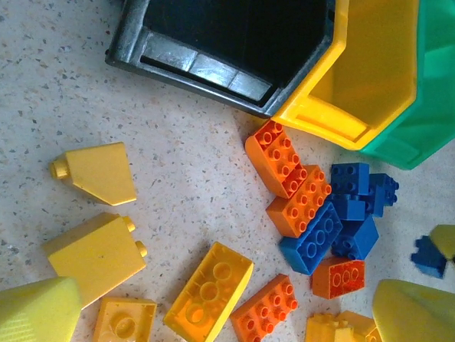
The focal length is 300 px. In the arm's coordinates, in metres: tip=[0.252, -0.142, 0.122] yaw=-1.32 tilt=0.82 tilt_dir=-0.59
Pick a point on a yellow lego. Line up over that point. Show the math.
Yellow lego: at (198, 314)
Going straight down, the gripper lands at: (130, 252)
Error right in the picture ≈ 0.048 m
Error up in the picture ≈ -0.047 m
Picture right, in the arm's axes = (cos(yaw), sin(yaw)) = (cos(-1.32), sin(-1.32)) = (0.248, -0.969)
Picture up, in the arm's axes = (-sin(yaw), cos(yaw)) = (0.969, 0.248)
Move = error right · picture right + error up · picture up = 0.048 · (0.248, -0.969) + (-0.047) · (0.969, 0.248) = (-0.034, -0.058) m
New position = tip + move = (0.252, -0.142) + (-0.034, -0.058) = (0.218, -0.200) m
Length of the move = √((-0.034)² + (-0.058)²) = 0.067 m
Lined up to begin with (within 0.02 m)? 0.067 ≥ 0.02, so no
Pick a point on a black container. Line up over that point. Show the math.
Black container: at (240, 53)
Going straight down, the gripper lands at: (130, 252)
Error right in the picture ≈ 0.098 m
Error up in the picture ≈ 0.144 m
Picture right, in the arm's axes = (cos(yaw), sin(yaw)) = (cos(-1.32), sin(-1.32)) = (0.248, -0.969)
Picture up, in the arm's axes = (-sin(yaw), cos(yaw)) = (0.969, 0.248)
Move = error right · picture right + error up · picture up = 0.098 · (0.248, -0.969) + 0.144 · (0.969, 0.248) = (0.164, -0.059) m
New position = tip + move = (0.252, -0.142) + (0.164, -0.059) = (0.416, -0.201) m
Length of the move = √(0.164² + (-0.059)²) = 0.174 m
Lined up to begin with (within 0.02 m)? 0.174 ≥ 0.02, so no
